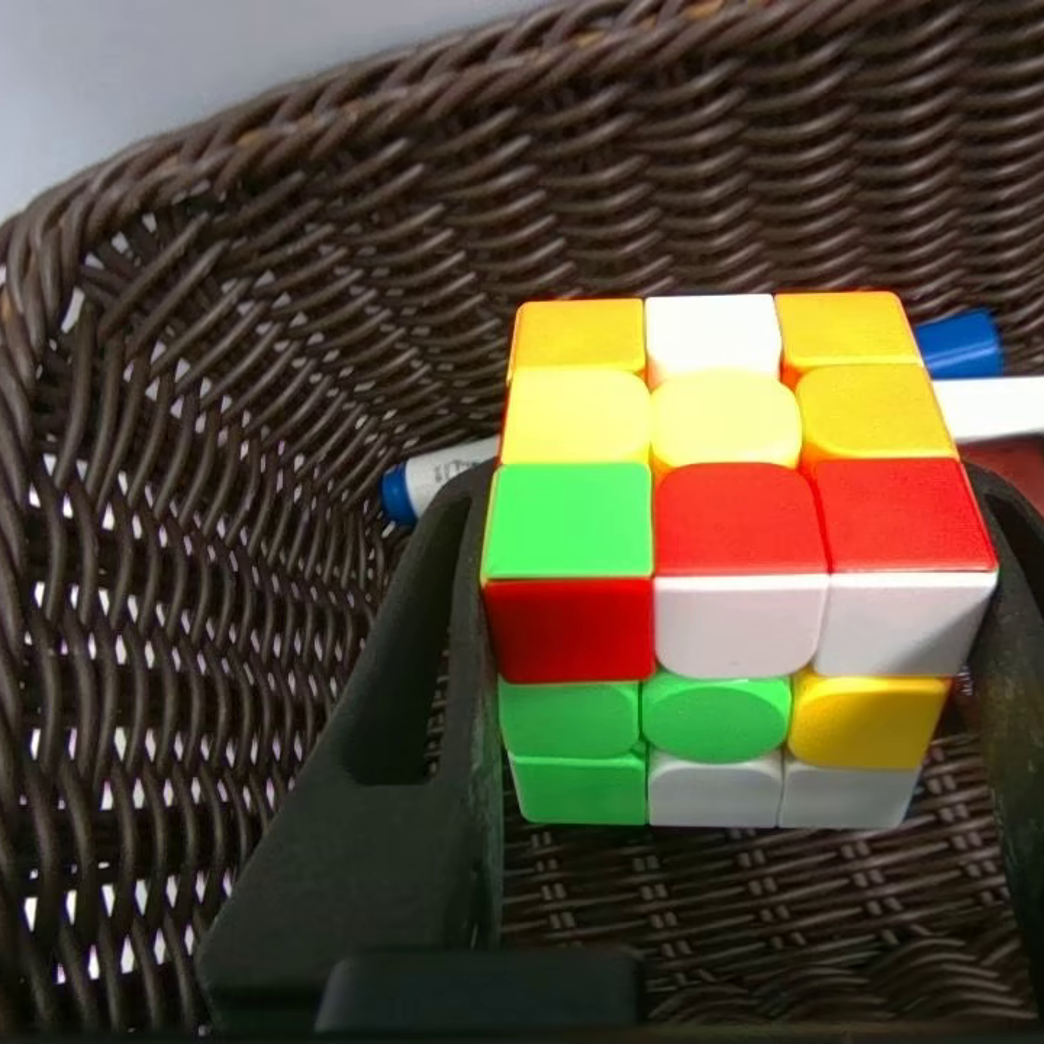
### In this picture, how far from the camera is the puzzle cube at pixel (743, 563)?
10.2 cm

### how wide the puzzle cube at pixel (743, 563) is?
5.5 cm

